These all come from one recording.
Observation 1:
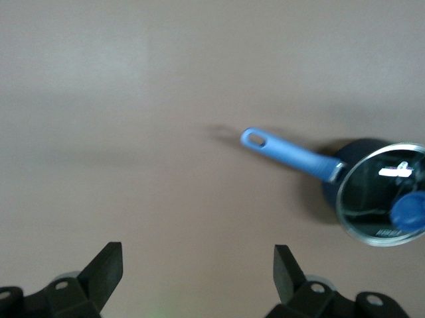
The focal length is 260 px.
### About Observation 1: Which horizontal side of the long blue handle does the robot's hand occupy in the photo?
left

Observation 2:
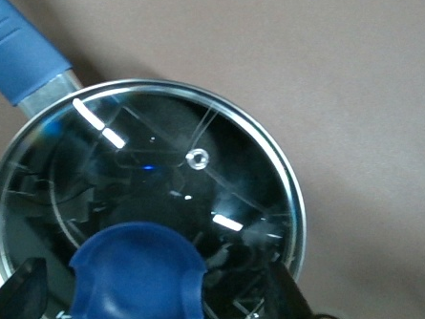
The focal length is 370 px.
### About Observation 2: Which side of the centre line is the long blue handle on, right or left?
left

